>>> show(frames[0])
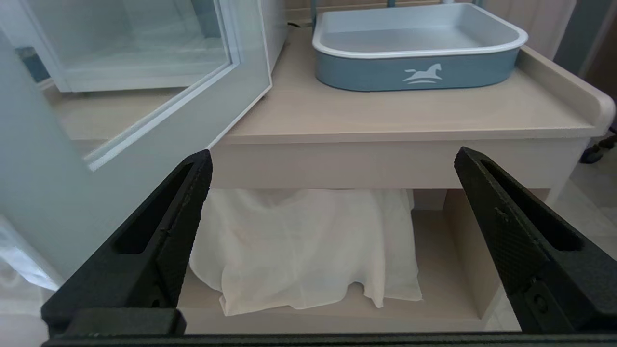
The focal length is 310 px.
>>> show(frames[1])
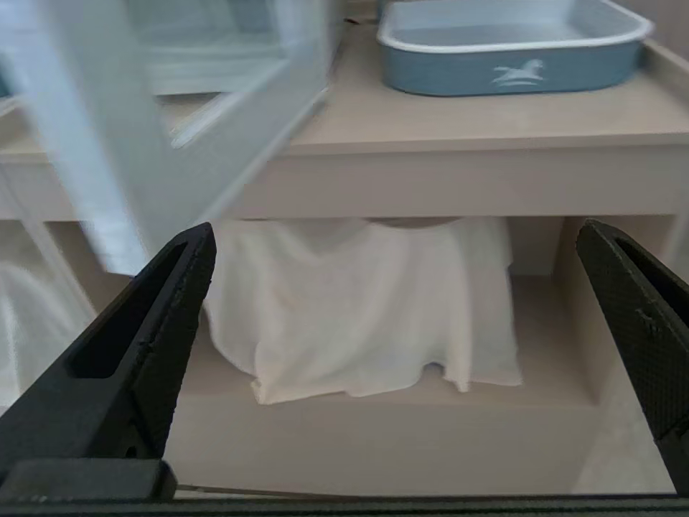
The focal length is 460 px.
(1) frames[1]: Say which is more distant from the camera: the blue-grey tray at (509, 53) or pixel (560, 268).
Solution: pixel (560, 268)
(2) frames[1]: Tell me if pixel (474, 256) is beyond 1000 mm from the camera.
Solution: no
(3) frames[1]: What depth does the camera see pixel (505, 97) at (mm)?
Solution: 573 mm
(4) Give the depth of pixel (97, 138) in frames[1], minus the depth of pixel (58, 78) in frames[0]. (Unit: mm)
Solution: -281 mm
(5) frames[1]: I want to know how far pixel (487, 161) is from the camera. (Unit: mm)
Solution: 509 mm
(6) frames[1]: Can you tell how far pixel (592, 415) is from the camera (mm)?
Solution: 784 mm
